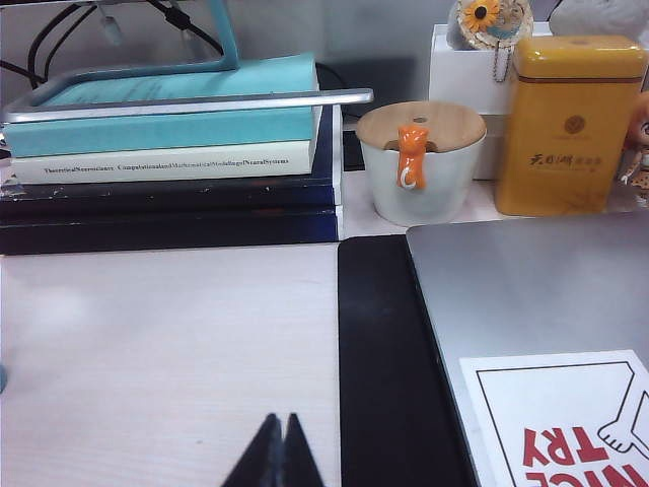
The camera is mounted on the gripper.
Relative to my fingers, the lid @ x=453, y=126 is on my right.
Counting only the direction the gripper points, the lid @ x=453, y=126 is ahead of the jaw tips by 304 millimetres.
